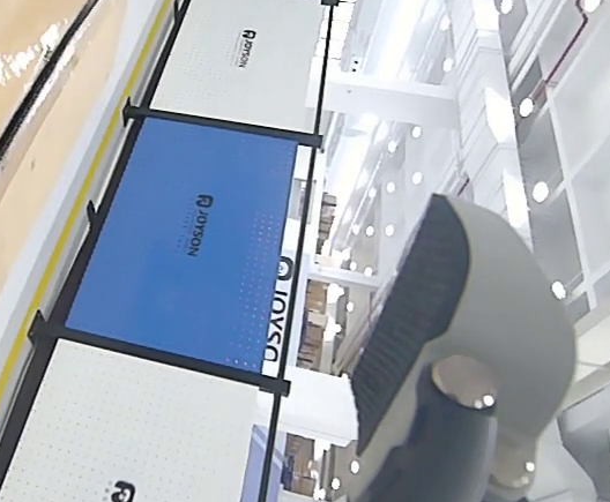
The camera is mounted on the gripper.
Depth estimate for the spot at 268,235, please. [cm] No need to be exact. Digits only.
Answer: 285
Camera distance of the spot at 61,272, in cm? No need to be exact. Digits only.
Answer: 259
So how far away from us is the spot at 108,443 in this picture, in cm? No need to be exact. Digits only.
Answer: 225
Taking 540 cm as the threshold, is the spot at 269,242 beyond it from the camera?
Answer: No
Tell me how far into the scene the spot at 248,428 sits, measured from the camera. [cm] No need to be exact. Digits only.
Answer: 240
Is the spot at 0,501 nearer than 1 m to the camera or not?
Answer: No
